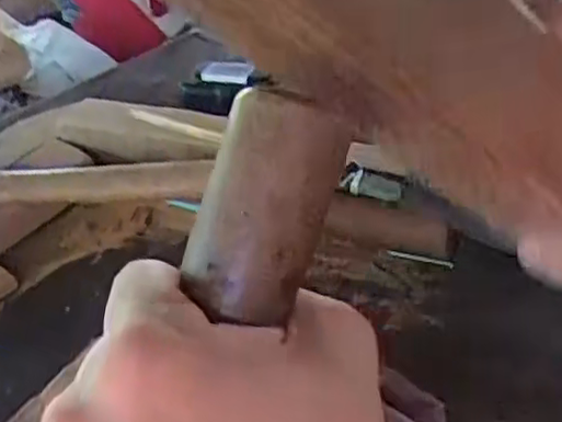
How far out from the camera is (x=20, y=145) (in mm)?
598

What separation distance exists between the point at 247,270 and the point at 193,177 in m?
0.330

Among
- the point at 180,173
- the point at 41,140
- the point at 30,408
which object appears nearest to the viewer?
the point at 30,408

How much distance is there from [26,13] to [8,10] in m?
0.022

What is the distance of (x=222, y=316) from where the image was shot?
18.0cm

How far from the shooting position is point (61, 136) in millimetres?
592

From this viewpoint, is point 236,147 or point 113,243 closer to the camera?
point 236,147

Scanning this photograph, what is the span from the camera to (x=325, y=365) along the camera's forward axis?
183 millimetres

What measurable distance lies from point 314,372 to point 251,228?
0.038 metres

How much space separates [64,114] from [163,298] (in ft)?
1.523

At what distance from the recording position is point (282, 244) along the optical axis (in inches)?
7.25

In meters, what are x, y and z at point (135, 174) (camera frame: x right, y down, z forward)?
(-0.101, -0.025, 0.504)

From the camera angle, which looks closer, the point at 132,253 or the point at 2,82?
the point at 132,253

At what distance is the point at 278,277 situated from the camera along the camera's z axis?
185 mm

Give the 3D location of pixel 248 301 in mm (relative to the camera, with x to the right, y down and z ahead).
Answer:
(-8, 23, 183)

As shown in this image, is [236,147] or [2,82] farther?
[2,82]

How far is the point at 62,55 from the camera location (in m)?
0.798

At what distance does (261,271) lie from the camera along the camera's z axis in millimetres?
183

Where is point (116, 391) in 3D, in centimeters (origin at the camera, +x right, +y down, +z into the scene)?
(-3.6, 3.9, 15.7)

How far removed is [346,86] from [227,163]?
0.060m

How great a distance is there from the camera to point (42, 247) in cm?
53.9

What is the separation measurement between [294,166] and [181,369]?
0.182 feet

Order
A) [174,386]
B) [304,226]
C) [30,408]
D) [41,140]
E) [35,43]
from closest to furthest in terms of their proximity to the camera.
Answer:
[174,386] < [304,226] < [30,408] < [41,140] < [35,43]
